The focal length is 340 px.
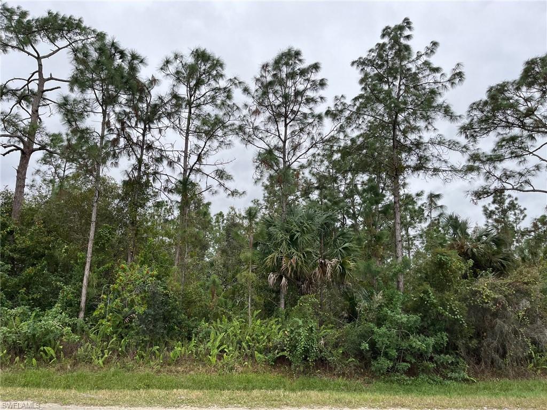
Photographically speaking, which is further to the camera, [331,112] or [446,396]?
[331,112]

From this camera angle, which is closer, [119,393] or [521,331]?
[119,393]

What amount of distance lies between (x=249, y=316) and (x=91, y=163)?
7355 mm

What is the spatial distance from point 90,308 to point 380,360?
9.34m

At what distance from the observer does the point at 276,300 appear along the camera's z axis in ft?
42.0

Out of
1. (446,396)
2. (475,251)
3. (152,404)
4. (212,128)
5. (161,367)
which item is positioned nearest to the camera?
(152,404)

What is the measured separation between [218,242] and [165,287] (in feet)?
40.2

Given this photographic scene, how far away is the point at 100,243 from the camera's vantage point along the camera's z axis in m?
12.3

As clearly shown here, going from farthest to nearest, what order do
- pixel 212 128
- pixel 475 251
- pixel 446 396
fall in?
pixel 212 128
pixel 475 251
pixel 446 396

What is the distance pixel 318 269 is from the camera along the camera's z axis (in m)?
11.2

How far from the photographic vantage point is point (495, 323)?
31.0 ft

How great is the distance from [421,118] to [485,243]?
222 inches

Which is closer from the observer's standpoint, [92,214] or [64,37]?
[92,214]

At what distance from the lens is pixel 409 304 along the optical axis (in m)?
9.41

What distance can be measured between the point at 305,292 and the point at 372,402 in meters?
5.45

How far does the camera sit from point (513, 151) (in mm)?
15234

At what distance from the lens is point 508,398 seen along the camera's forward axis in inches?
275

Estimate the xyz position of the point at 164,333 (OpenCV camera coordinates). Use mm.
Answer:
(-3170, 3762, 9844)

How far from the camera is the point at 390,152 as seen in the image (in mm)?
15031

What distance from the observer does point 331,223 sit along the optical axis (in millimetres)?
12641

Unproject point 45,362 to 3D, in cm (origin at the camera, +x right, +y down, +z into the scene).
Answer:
(-582, 403, 862)

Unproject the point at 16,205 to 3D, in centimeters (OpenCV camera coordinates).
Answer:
(-1015, 3, 1332)

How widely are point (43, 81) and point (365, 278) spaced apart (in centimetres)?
1600
